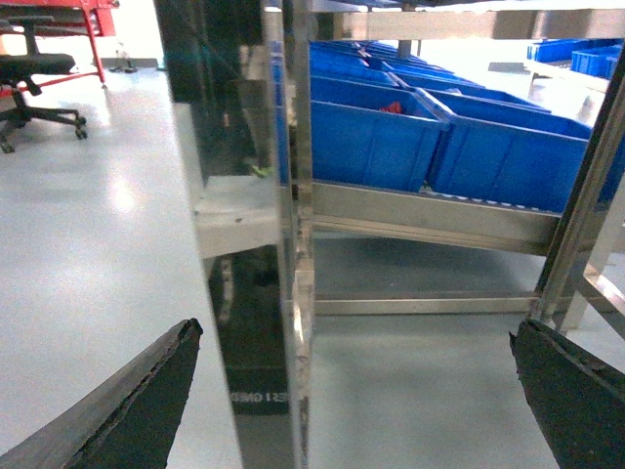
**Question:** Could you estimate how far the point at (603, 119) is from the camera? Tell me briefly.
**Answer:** Roughly 71.1 cm from the viewpoint.

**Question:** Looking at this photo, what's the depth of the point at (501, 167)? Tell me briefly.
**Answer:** Looks like 85.8 cm.

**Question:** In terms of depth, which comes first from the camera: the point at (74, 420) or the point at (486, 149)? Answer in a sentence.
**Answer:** The point at (74, 420) is nearer the lens.

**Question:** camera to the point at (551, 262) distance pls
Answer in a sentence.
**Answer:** Its depth is about 86.8 cm.

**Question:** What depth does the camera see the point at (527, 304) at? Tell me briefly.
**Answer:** 91.0 cm or so.

